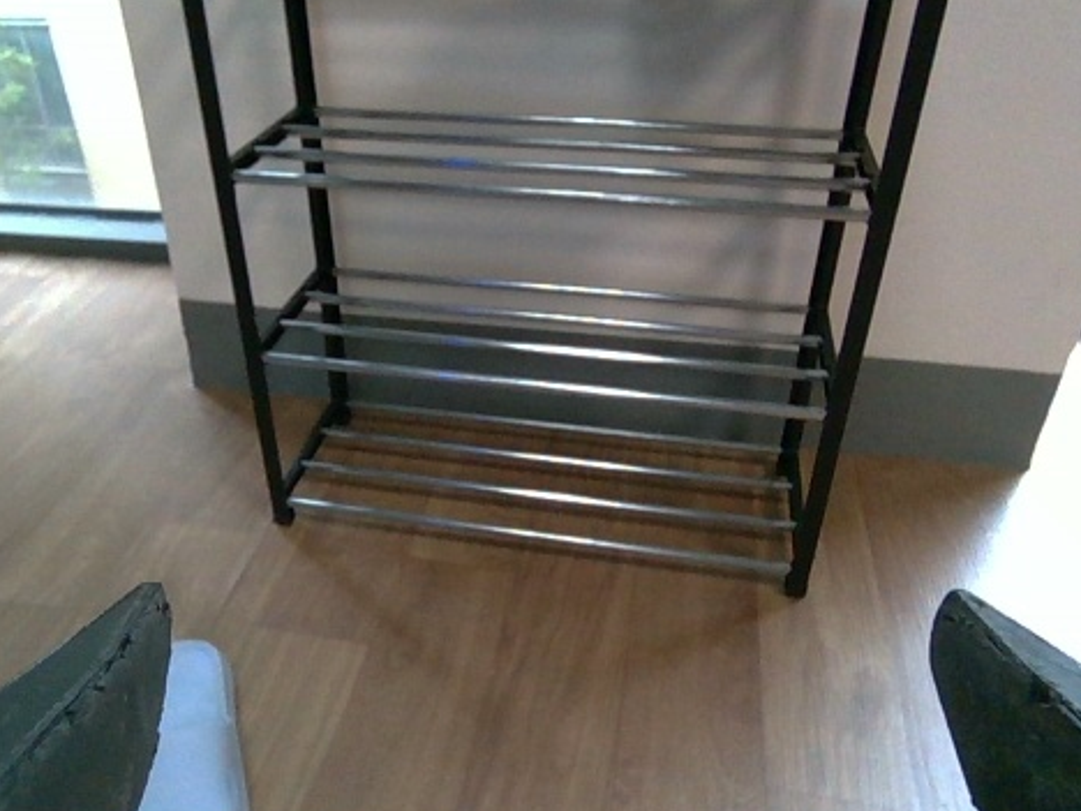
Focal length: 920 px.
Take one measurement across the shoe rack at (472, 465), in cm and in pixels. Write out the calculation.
True size ≈ 48.9 cm
Edges: (214, 173), (880, 275)
Size in the image = √((880 - 214)² + (275 - 173)²) = 674 px
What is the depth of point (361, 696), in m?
0.738
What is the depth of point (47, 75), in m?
1.436
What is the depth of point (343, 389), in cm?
104.8
